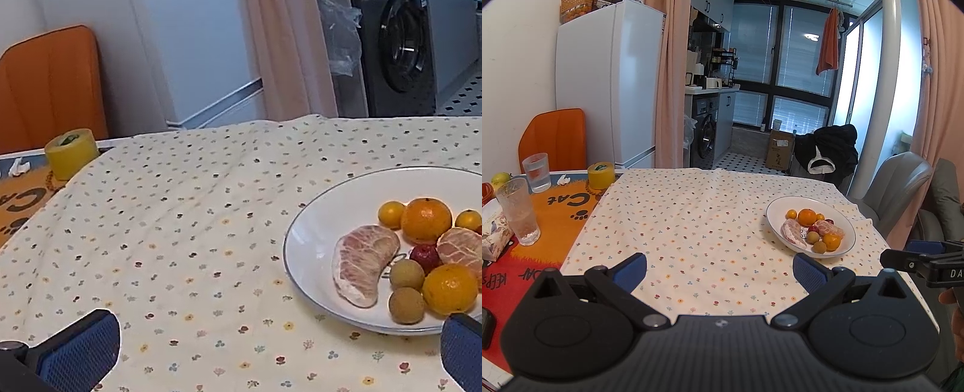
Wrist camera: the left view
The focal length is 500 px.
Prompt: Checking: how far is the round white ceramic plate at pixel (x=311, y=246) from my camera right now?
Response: 412 mm

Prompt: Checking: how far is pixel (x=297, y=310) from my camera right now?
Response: 376 mm

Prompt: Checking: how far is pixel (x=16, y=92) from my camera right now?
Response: 1361 mm

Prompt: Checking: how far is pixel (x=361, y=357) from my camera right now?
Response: 326 mm

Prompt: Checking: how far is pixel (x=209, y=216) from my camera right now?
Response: 535 mm

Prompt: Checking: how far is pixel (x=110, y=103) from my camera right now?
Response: 1370 mm

